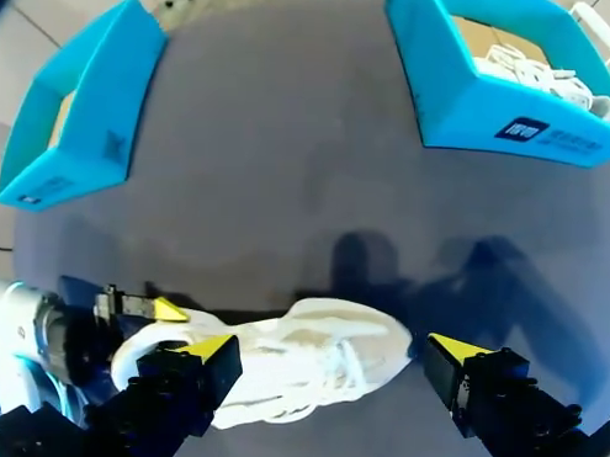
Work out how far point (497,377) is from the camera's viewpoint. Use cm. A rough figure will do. I'd estimate 6 centimetres.
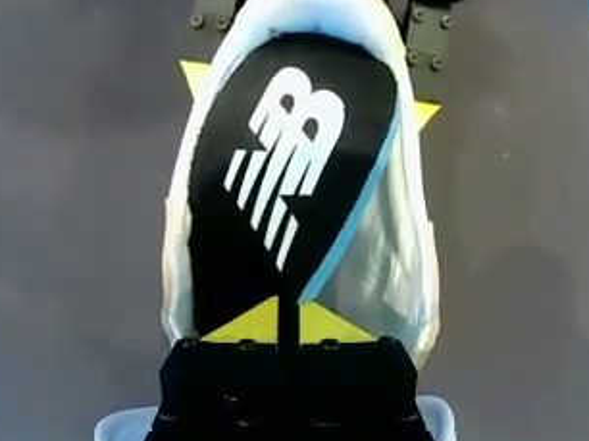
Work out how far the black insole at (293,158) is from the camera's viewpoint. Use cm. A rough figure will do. I'd estimate 11 centimetres.
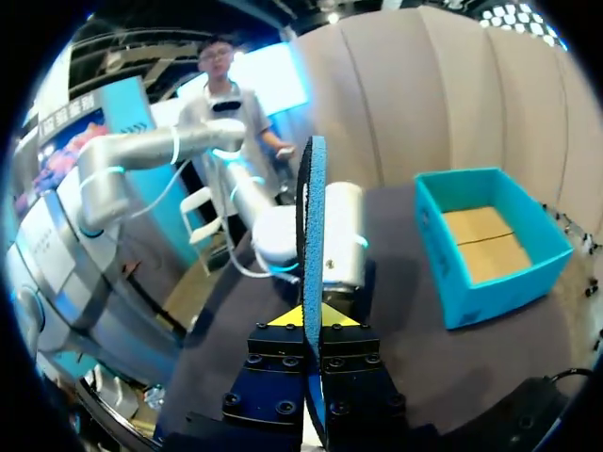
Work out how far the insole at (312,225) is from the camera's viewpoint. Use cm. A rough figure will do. I'd estimate 8 centimetres.
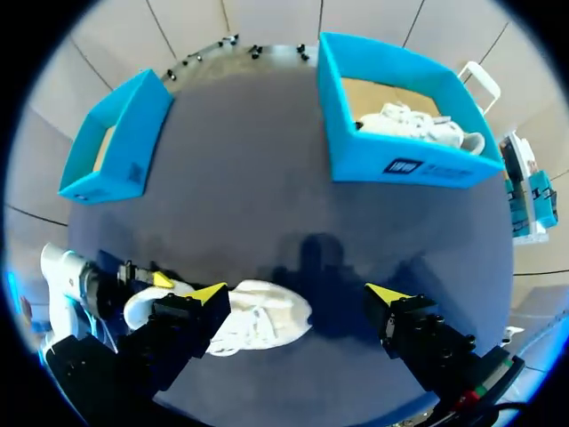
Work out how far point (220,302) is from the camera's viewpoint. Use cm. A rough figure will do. I'd estimate 9 centimetres.
